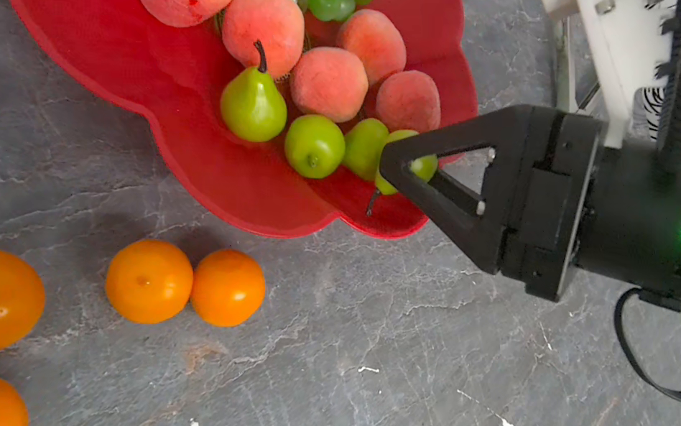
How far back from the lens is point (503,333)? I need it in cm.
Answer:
35.7 cm.
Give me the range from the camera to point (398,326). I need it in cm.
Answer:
30.0 cm.
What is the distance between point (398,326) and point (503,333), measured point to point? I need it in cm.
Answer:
10.8 cm.
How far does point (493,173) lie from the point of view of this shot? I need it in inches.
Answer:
7.7 in.
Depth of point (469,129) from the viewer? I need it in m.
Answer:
0.207 m.
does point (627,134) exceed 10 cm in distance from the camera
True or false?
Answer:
True.
